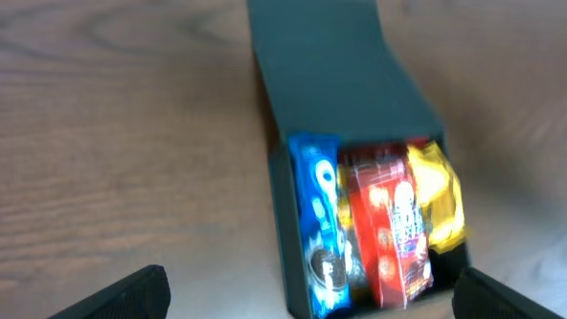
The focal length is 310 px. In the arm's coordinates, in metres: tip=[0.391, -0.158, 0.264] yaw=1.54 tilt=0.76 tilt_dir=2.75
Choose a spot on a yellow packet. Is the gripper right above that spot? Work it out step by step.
Yellow packet: at (439, 193)
Spot straight below the gripper: (228, 257)
Gap right in the image ≈ 0.202 m
Gap up in the image ≈ 0.069 m
Image right, in the arm's axes = (cos(yaw), sin(yaw)) = (cos(1.54), sin(1.54)) = (0.031, 1.000)
Image up, in the arm's axes = (-sin(yaw), cos(yaw)) = (-1.000, 0.031)
Move = gap right × image right + gap up × image up = 0.202 × (0.031, 1.000) + 0.069 × (-1.000, 0.031) = (-0.063, 0.204) m
New position = tip + move = (0.391, -0.158) + (-0.063, 0.204) = (0.328, 0.046) m
Distance to move = √((-0.063)² + 0.204²) = 0.214 m
Lined up (within 0.02 m)? 0.214 ≥ 0.02, so no
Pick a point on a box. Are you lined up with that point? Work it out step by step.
Box: at (343, 92)
Spot straight below the gripper: (228, 257)
Gap right in the image ≈ 0.115 m
Gap up in the image ≈ 0.194 m
Image right, in the arm's axes = (cos(yaw), sin(yaw)) = (cos(1.54), sin(1.54)) = (0.031, 1.000)
Image up, in the arm's axes = (-sin(yaw), cos(yaw)) = (-1.000, 0.031)
Move = gap right × image right + gap up × image up = 0.115 × (0.031, 1.000) + 0.194 × (-1.000, 0.031) = (-0.190, 0.121) m
New position = tip + move = (0.391, -0.158) + (-0.190, 0.121) = (0.201, -0.037) m
Distance to move = √((-0.190)² + 0.121²) = 0.225 m
Lined up (within 0.02 m)? 0.225 ≥ 0.02, so no
